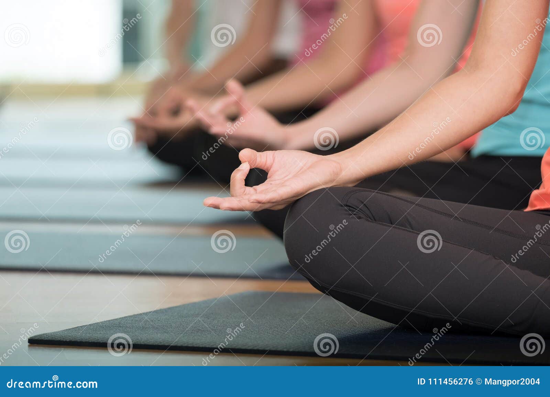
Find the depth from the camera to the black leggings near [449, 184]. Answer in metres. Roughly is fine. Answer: 1.4m
